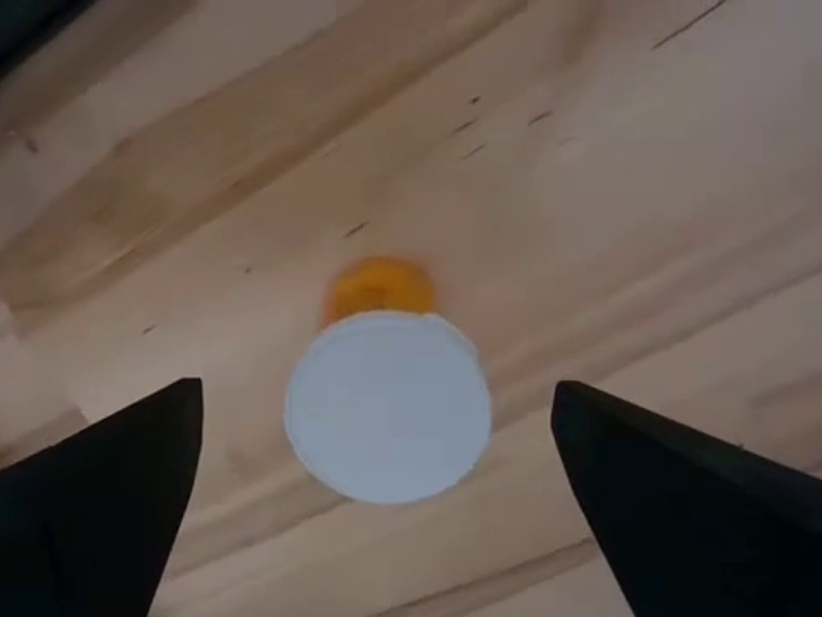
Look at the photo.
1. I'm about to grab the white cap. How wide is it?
0.042 metres
